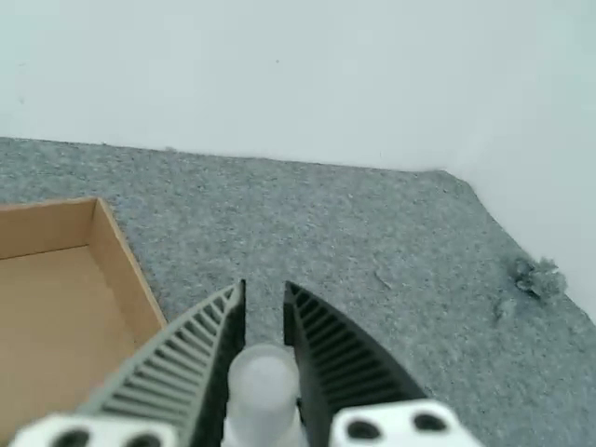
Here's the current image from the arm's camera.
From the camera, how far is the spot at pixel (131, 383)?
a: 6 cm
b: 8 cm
b
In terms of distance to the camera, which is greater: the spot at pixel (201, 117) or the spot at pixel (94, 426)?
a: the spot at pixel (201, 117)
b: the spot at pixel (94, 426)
a
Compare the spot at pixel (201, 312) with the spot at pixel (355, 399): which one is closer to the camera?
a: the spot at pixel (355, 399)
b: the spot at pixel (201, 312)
a
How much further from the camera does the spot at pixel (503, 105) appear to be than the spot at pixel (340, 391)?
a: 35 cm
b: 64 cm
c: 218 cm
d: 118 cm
b
